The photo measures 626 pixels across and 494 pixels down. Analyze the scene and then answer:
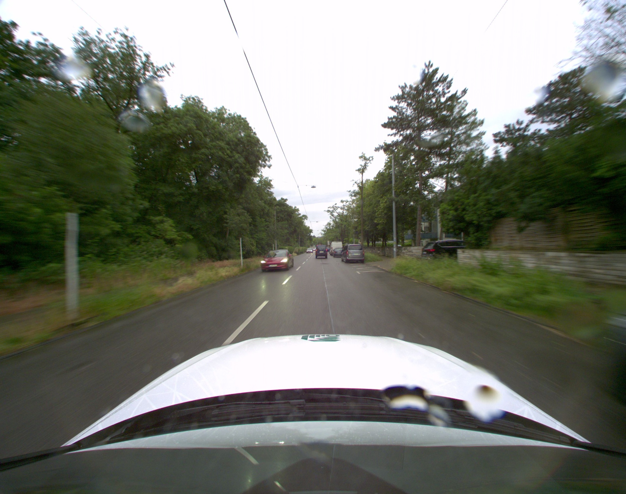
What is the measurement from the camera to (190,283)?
9683 mm

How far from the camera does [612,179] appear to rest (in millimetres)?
6128

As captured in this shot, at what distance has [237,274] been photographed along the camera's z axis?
1423cm

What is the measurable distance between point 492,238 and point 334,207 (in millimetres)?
47033

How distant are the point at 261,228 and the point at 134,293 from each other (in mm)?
39102

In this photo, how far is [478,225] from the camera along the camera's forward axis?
1312 cm

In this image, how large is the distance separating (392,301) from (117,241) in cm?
1461

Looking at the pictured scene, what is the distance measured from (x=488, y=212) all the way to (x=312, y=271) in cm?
973

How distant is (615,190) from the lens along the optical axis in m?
6.23

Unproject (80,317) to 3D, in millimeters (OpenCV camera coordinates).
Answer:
(-5286, 1596, 5233)

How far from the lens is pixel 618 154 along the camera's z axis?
245 inches

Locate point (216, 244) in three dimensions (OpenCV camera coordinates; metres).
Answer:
(-11.58, -0.07, 26.84)

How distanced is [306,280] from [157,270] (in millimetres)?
9006

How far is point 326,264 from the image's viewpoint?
19396mm

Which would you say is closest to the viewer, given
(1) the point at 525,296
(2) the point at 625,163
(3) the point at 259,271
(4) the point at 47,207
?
(1) the point at 525,296

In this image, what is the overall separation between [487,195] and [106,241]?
19.8 metres

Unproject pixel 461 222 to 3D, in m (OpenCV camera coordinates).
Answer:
(8.17, -1.27, 13.25)

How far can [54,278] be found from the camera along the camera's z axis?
29.0ft

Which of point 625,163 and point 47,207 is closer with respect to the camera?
point 625,163

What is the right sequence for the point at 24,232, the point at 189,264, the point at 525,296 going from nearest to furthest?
the point at 525,296
the point at 24,232
the point at 189,264

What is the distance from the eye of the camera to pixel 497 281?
260 inches

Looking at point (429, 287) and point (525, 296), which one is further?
point (429, 287)

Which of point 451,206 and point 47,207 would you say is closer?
point 47,207
